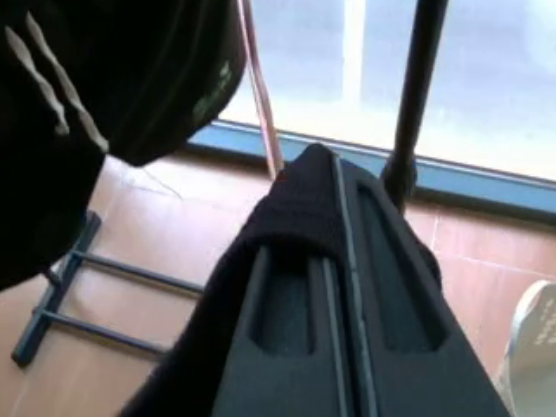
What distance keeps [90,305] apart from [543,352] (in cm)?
102.8

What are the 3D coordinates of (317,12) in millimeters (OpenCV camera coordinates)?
(82, -398, 1140)

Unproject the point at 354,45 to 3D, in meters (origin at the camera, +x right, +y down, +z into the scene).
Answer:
(0.164, -0.348, 1.197)

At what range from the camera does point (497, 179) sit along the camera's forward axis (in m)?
1.429

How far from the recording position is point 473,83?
121.7 cm

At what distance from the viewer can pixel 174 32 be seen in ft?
2.203

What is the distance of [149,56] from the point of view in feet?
2.176

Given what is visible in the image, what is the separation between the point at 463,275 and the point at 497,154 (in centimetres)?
32.1

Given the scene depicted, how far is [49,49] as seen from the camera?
565 millimetres

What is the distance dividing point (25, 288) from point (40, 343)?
5.73 inches

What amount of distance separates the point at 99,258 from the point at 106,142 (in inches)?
30.26

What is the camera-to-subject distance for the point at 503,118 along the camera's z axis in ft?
4.235

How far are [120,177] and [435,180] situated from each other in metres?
0.817

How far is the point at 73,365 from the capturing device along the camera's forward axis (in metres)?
1.287

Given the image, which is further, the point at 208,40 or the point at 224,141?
the point at 224,141

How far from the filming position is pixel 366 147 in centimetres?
147.8

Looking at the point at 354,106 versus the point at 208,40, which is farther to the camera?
the point at 354,106

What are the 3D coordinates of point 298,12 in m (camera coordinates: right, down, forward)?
(0.044, -0.402, 1.151)

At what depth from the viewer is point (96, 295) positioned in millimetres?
1352

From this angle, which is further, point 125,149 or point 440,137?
point 440,137

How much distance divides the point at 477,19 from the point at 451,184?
0.467 meters
